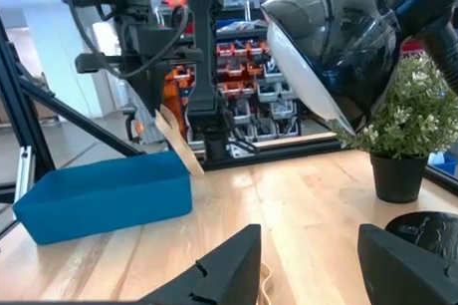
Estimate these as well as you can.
Operator: The teal-blue rectangular bin at column 107, row 195 right of jaws? Yes or no?
Robot: No.
Operator: Direction check: does moving the teal-blue rectangular bin at column 107, row 195 to the lamp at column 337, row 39 mean going left or right in the image?
Robot: Right.
Operator: From the camera's point of view, does the teal-blue rectangular bin at column 107, row 195 need to move closer or farther to get to the lamp?
Robot: Closer.
Operator: Which vertical direction in the image leads the gripper toward the lamp?
Robot: Up.
